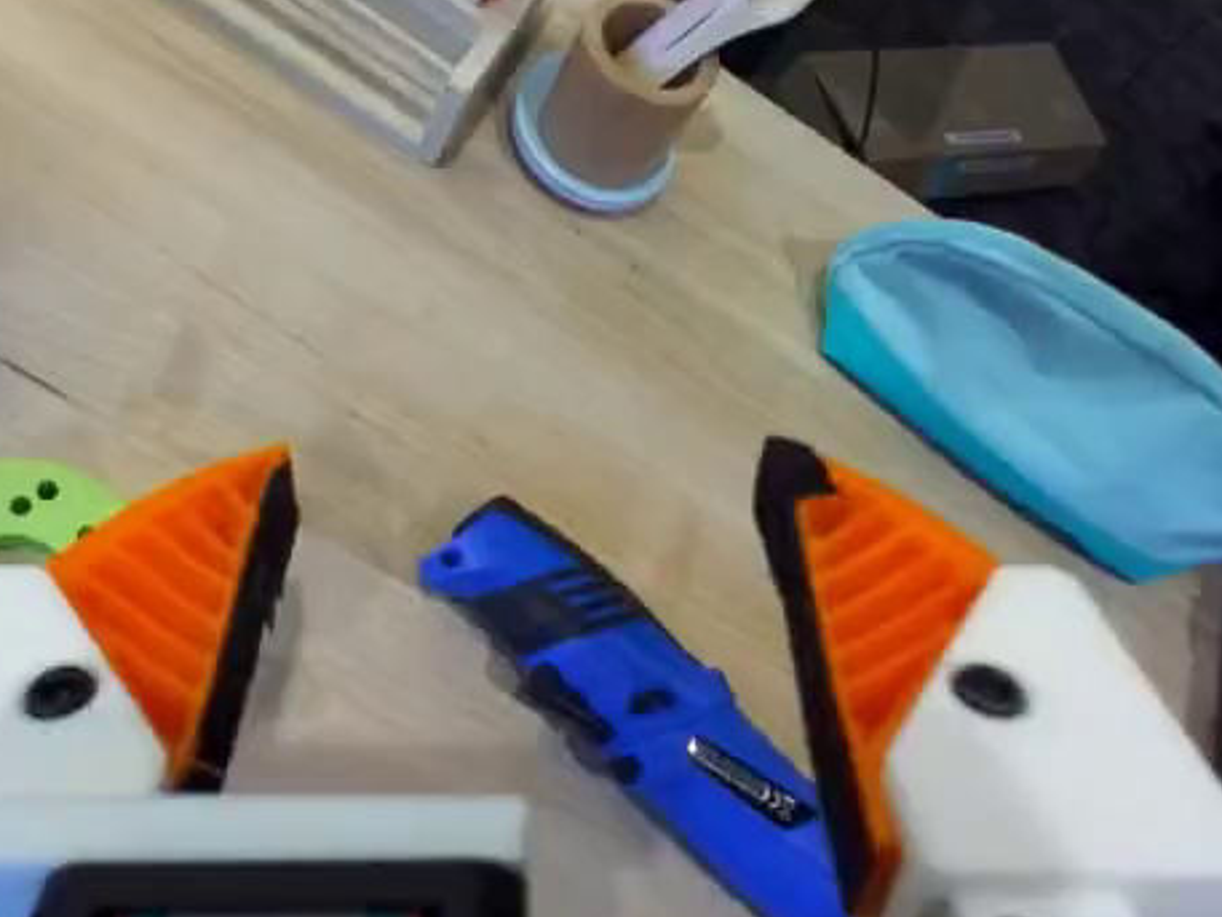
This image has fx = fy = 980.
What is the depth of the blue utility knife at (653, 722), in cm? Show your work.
Physical size ≈ 4.9 cm
Edge pixels: (608, 773), (705, 666)
Apparent size = √((705 − 608)² + (773 − 666)²) = 144 px
Depth = focal length × physical size ÷ apparent size = 980 × 4.9 ÷ 144 = 33.3 cm
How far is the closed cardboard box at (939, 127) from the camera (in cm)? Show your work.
Physical size ≈ 27.8 cm
Edge pixels: (936, 49), (943, 199)
Apparent size = √((943 − 936)² + (199 − 49)²) = 150 px
Depth = focal length × physical size ÷ apparent size = 980 × 27.8 ÷ 150 = 181.6 cm
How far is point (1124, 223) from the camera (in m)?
2.016
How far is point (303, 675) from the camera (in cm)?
33.1
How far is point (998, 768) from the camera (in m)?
0.108
